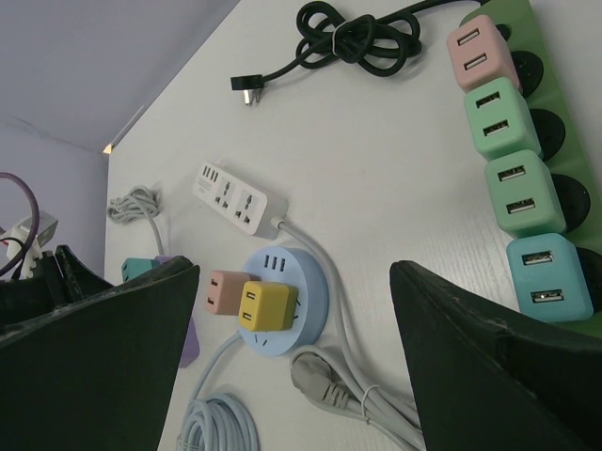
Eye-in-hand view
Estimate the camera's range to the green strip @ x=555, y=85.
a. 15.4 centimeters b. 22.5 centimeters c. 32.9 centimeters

b. 22.5 centimeters

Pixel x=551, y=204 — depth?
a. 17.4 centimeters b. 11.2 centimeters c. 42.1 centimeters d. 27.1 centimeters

a. 17.4 centimeters

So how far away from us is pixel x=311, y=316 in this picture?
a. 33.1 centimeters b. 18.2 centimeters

a. 33.1 centimeters

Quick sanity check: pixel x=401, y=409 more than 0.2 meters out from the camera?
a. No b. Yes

b. Yes

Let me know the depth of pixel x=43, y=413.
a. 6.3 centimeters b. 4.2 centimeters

a. 6.3 centimeters

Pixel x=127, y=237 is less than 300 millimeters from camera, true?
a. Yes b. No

b. No

